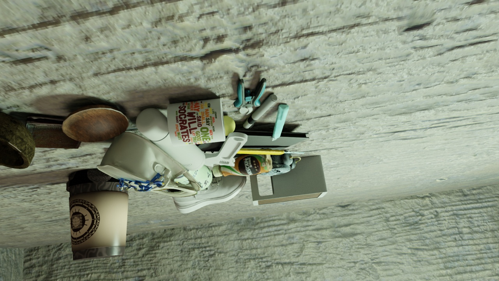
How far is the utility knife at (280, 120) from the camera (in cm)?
73.0
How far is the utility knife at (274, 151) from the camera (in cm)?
86.9
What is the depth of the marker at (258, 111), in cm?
69.2
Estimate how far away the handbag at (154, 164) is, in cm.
72.9
